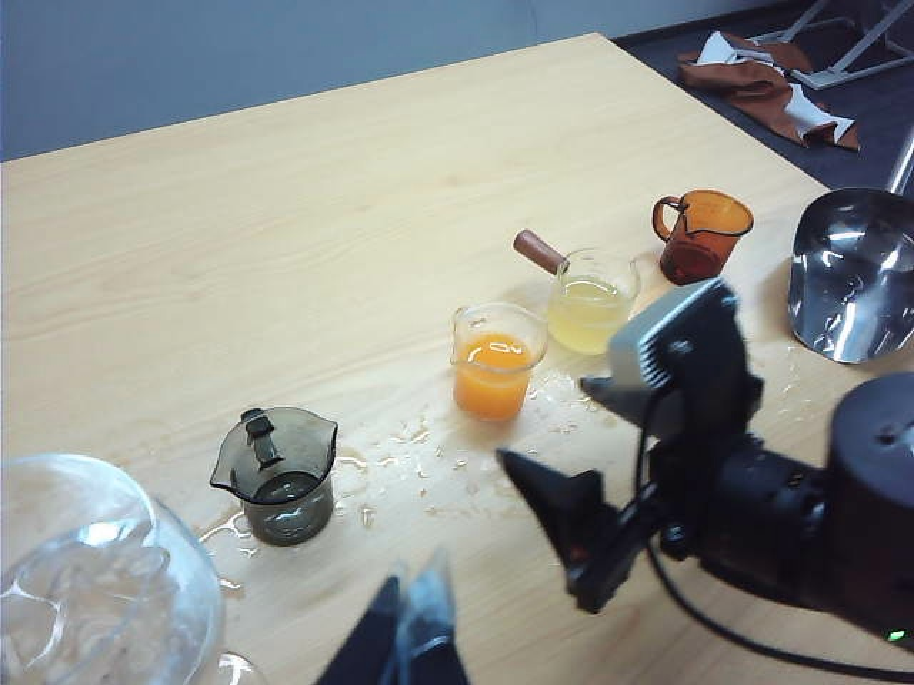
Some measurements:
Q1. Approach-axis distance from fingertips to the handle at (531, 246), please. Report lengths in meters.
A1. About 0.408 m.

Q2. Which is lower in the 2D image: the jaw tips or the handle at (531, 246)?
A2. The jaw tips.

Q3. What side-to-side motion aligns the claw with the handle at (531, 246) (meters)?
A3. Right by 0.054 m.

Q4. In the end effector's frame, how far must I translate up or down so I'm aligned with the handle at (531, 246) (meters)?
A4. Down by 0.096 m.

